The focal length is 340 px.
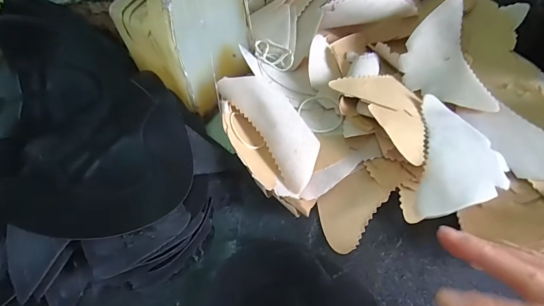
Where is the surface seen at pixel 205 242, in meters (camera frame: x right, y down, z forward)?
(-0.064, 0.086, 0.325)

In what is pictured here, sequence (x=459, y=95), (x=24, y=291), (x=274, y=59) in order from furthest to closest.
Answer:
(x=274, y=59) → (x=459, y=95) → (x=24, y=291)

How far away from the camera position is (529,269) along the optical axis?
19.2 cm

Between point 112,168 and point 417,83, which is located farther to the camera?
point 417,83

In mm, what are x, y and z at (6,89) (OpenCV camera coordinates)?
(-316, -75, 400)

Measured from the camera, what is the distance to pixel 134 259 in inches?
10.87

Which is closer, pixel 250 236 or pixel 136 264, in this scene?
pixel 136 264

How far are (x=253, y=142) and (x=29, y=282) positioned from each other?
0.228 m

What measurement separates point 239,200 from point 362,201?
0.401ft

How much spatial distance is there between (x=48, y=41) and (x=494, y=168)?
50.7 centimetres

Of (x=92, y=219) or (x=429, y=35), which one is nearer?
(x=92, y=219)

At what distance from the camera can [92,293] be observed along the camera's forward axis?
0.300 m

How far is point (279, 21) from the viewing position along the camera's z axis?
1.382 ft

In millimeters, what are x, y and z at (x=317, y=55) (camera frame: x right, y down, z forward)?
(55, -116, 404)

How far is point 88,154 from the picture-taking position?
32.2 cm

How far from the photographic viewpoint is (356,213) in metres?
0.322

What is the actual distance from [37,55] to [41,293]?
0.277m

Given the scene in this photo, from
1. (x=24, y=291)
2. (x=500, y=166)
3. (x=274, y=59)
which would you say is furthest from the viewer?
(x=274, y=59)

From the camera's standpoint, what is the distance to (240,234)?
32.5 cm

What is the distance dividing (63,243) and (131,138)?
4.29 inches

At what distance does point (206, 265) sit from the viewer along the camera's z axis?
0.310 metres

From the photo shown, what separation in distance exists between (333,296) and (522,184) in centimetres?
20.1

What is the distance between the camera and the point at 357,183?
1.088ft
